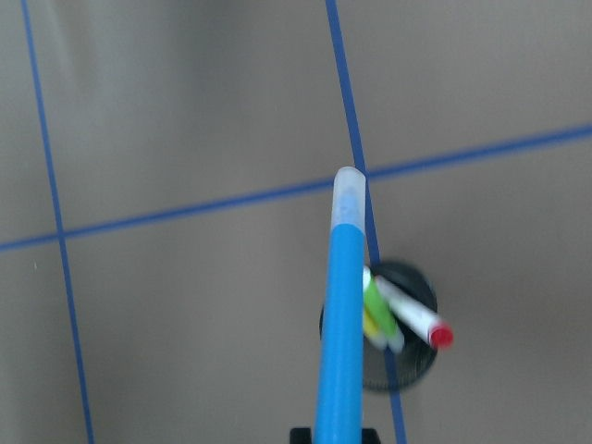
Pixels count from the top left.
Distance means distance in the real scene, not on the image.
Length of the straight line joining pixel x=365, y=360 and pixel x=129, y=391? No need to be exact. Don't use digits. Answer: Thirty-two centimetres
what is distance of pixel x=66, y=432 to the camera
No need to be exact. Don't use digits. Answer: Fifty-seven centimetres
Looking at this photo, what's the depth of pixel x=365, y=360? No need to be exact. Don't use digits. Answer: Thirty-eight centimetres
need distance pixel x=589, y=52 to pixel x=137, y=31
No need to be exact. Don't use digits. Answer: Forty-six centimetres
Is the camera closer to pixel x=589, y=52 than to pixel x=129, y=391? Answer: Yes
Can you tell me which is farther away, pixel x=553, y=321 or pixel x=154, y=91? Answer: Pixel x=154, y=91
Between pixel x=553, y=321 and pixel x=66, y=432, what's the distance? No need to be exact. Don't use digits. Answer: Sixty centimetres
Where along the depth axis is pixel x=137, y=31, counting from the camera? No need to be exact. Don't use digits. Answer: Fifty centimetres
